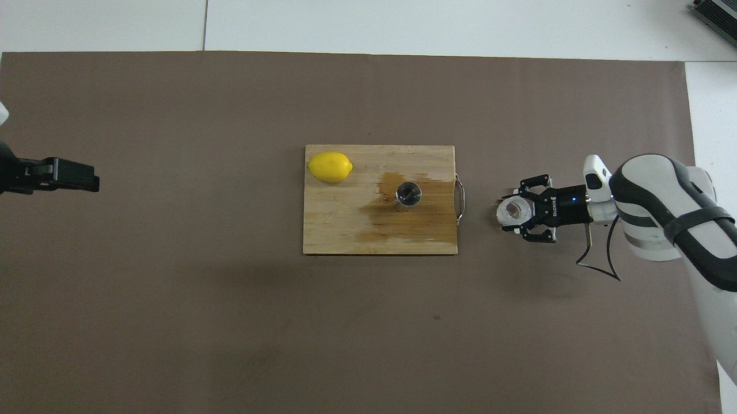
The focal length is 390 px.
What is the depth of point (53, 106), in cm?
91.3
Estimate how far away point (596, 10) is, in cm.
96.3
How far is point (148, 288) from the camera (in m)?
0.848
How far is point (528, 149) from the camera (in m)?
0.899
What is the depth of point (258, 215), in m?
0.883
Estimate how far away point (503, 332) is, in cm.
85.0
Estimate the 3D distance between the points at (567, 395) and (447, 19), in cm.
88.7
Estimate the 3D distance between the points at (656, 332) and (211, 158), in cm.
104.8
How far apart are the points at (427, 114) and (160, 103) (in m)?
0.618
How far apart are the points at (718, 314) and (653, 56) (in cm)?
72.8
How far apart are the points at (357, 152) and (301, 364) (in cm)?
47.3
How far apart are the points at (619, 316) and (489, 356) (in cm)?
29.6
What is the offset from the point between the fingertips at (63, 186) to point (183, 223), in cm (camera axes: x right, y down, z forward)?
1.9, 6.5, 31.4
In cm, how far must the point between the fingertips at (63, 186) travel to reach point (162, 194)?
33.3
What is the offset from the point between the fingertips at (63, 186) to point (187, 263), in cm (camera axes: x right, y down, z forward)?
3.1, 15.1, 30.6
